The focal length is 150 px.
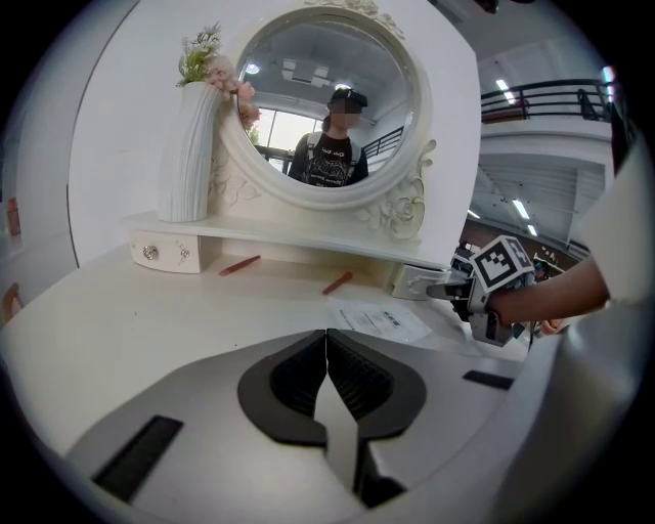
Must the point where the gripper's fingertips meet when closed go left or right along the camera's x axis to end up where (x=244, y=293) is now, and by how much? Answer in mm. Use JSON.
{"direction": "left", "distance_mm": 138}

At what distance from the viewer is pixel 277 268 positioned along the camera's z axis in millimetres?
324

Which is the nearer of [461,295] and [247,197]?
[461,295]

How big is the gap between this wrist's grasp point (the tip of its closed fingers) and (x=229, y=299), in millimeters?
177

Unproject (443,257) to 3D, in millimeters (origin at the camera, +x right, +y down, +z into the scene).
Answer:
(473, -6, 536)

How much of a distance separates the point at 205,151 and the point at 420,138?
48.1 centimetres

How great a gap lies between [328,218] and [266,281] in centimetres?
19.9

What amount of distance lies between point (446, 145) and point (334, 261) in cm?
51.9

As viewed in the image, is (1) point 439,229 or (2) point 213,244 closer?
(2) point 213,244

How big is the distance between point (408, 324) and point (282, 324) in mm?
202

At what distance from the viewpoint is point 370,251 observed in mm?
280

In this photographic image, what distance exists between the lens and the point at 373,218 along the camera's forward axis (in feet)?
1.248

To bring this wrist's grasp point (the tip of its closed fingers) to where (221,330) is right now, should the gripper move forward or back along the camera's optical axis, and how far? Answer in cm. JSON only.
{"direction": "forward", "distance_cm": 4.2}

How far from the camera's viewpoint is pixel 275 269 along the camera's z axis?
0.319 metres

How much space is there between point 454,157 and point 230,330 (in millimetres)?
732

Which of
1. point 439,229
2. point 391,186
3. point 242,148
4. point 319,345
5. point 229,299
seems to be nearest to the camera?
point 319,345

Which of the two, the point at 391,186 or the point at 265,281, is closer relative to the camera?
the point at 265,281

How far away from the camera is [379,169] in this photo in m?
0.334

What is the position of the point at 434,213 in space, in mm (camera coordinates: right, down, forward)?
(348, -147, 428)

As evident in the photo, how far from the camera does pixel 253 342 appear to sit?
0.495 feet

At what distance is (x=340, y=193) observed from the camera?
326 mm

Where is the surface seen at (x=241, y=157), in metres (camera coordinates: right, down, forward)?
(-0.171, -0.205, 0.253)

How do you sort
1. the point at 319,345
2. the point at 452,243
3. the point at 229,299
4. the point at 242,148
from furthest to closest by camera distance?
the point at 452,243 → the point at 242,148 → the point at 229,299 → the point at 319,345

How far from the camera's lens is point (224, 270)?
0.862 ft

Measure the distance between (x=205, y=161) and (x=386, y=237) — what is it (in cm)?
43.8

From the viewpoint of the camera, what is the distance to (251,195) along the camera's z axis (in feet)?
0.987

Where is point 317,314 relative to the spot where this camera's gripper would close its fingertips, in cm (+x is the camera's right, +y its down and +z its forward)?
(-2.1, 2.9, 10.9)
